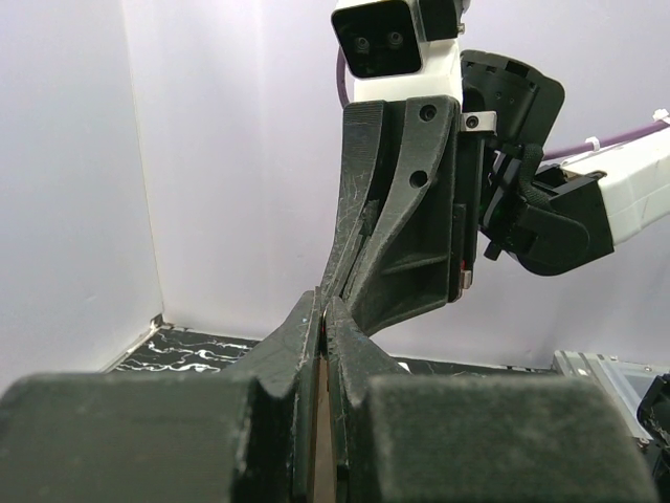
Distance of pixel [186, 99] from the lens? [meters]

0.684 meters

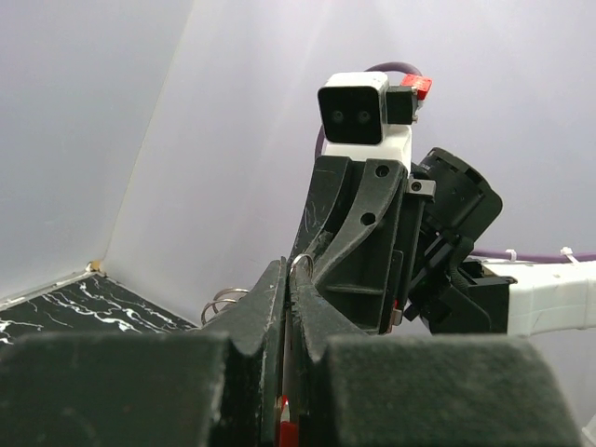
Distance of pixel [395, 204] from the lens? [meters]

0.205 meters

